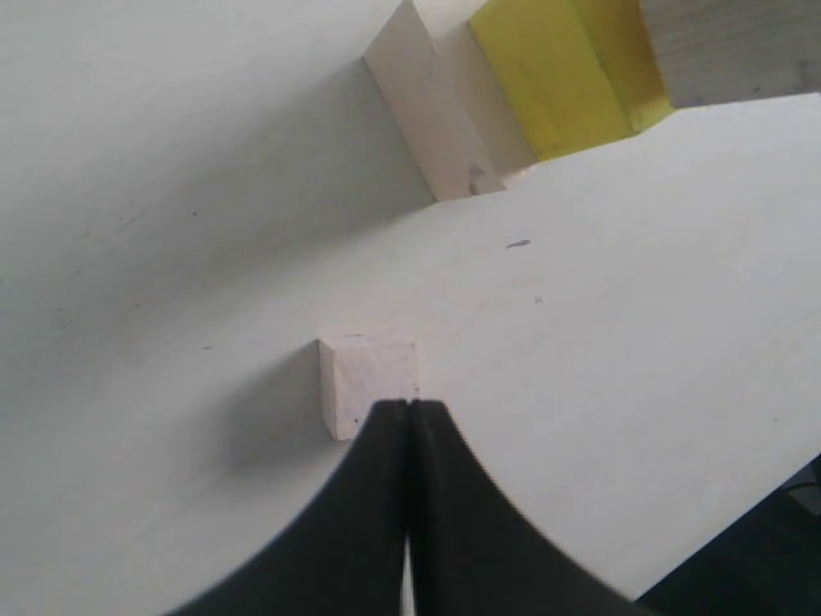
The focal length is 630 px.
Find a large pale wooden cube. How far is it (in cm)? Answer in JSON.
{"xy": [363, 371], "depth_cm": 27.3}
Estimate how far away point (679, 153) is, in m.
0.357
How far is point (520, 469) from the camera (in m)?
0.339
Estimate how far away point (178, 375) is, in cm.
28.8
